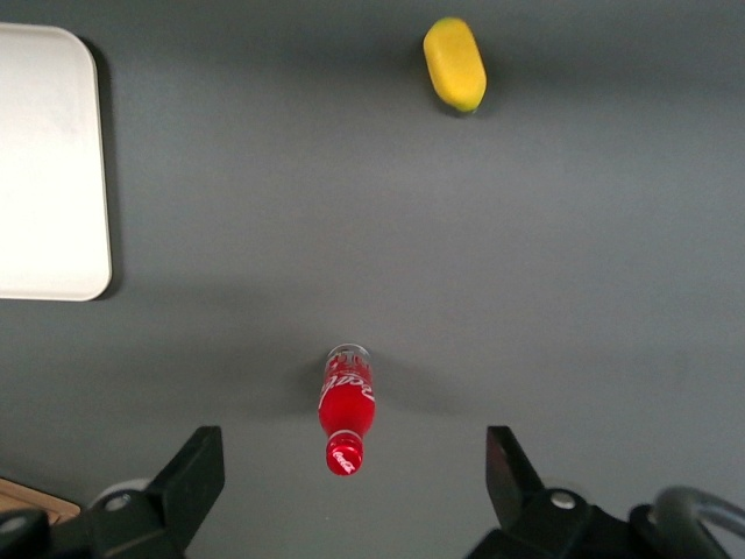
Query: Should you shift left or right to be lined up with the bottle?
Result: Left!
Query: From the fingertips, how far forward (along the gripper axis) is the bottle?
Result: 8.7 inches in the pointing direction.
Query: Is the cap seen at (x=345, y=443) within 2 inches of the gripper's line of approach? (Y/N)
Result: N
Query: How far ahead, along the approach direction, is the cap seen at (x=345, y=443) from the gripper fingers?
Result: Looks like 6.8 inches.
